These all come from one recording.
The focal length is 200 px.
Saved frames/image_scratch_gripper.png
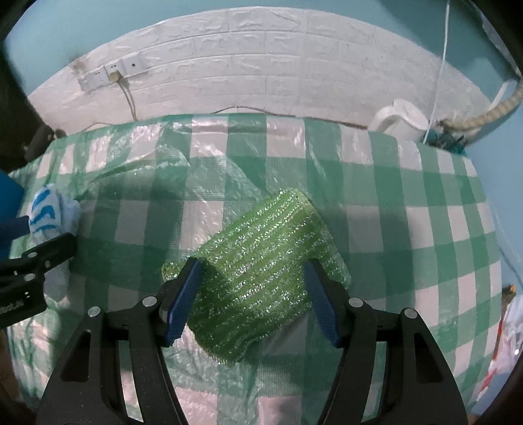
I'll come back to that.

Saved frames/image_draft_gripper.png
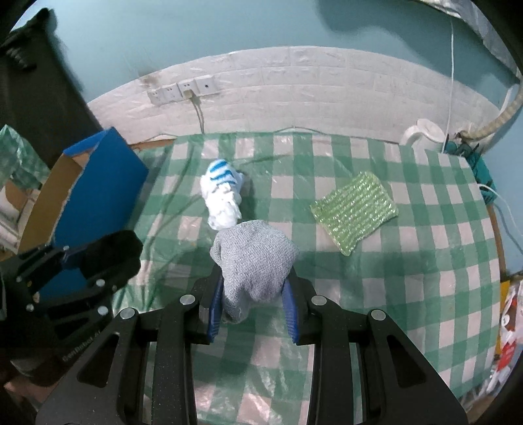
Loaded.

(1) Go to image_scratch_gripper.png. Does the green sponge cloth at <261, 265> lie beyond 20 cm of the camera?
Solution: No.
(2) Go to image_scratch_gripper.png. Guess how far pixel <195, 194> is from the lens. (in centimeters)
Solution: 14.1 cm.
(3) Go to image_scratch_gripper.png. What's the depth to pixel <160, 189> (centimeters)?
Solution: 14.3 cm.
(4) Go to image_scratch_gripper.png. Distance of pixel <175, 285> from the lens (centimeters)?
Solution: 8.5 cm.
